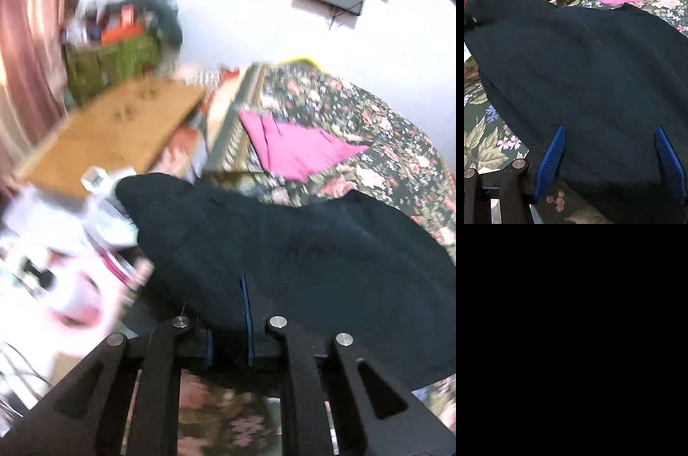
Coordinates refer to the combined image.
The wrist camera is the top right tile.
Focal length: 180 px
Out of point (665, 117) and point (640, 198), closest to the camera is point (640, 198).
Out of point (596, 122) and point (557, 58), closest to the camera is point (596, 122).
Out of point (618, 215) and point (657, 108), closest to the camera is point (618, 215).
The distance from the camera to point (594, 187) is 10.9cm.
